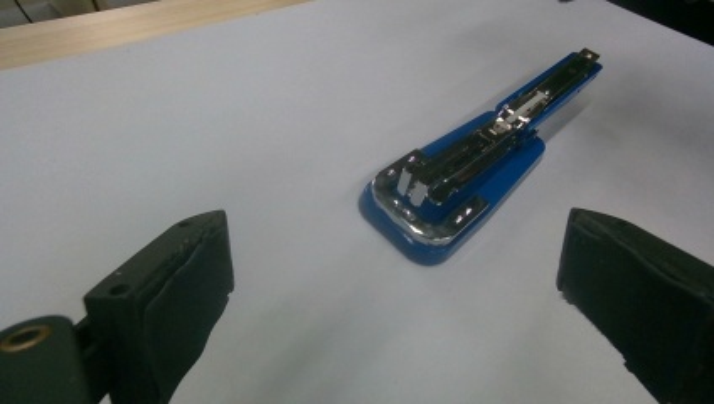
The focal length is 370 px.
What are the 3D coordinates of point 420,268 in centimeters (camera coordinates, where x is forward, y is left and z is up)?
(18.5, -3.2, -3.3)

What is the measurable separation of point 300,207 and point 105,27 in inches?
10.53

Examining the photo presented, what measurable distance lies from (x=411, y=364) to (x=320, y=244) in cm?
7.0

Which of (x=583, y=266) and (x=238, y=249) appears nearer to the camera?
(x=583, y=266)

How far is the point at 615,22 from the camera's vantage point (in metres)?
0.414

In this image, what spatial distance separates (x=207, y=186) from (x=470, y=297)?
0.489ft

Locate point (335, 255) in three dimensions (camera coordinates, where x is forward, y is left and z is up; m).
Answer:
(0.183, 0.011, -0.026)

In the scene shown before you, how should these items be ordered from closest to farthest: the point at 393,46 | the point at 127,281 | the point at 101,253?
the point at 127,281, the point at 101,253, the point at 393,46

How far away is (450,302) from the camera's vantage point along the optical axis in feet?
0.574

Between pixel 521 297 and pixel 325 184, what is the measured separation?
0.390ft

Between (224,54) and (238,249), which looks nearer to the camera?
(238,249)

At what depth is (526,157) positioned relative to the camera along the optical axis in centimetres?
23.2

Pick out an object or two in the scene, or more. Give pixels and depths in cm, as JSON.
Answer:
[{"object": "stapler", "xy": [470, 172], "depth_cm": 19.7}]

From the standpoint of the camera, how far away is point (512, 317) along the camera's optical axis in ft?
0.572

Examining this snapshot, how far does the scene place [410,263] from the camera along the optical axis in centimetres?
18.6

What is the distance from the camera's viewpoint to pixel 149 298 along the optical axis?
6.2cm

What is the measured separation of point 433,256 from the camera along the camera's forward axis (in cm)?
18.2

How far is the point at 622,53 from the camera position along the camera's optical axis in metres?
0.367
